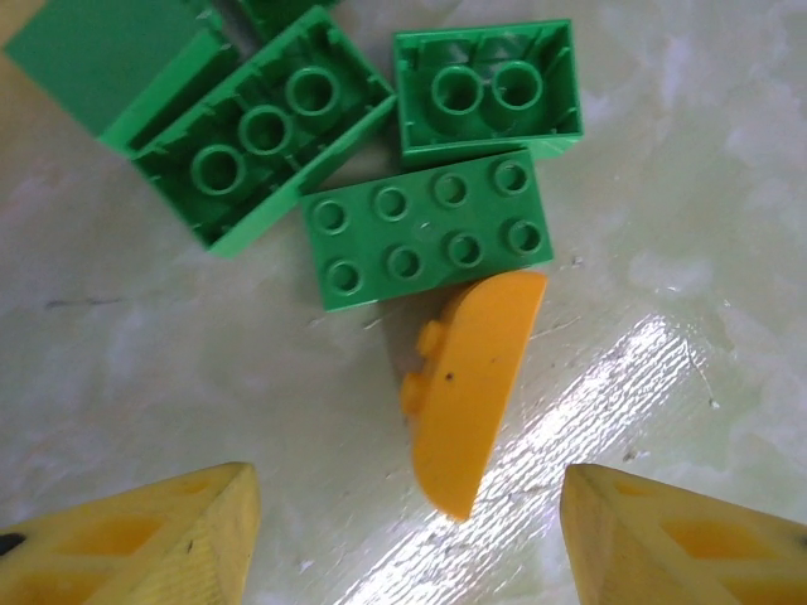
[request] How wide must the gripper open to fit around the yellow-orange sloped lego at (473, 378)? (in inches)
[reply] 1.0
[request] length the short green lego at (486, 95) please
(in inches)
[reply] 1.8
[request] How wide does the green eight-stud lego at (429, 246) measure? (in inches)
[reply] 1.2
[request] I'm about to grab the short green lego at (486, 95). How wide is it? (in inches)
[reply] 1.3
[request] Please, the length of the green eight-stud lego at (429, 246)? (in inches)
[reply] 2.5
[request] Tell me the distance between the longer green lego at (265, 145) and the short green lego at (486, 95). (in inches)
[reply] 2.4
[request] how long is the yellow-orange sloped lego at (473, 378) actually, not in the image
(in inches)
[reply] 2.2
